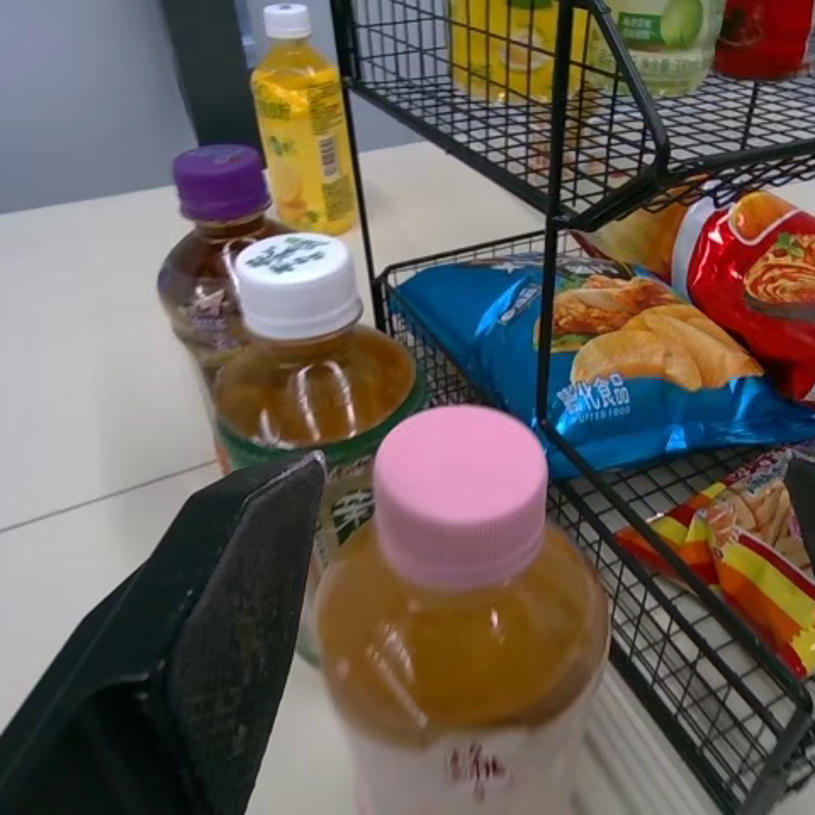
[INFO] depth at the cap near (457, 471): 11.1 cm.
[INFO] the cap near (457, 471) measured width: 2.8 cm.
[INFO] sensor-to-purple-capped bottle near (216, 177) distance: 21.7 cm.
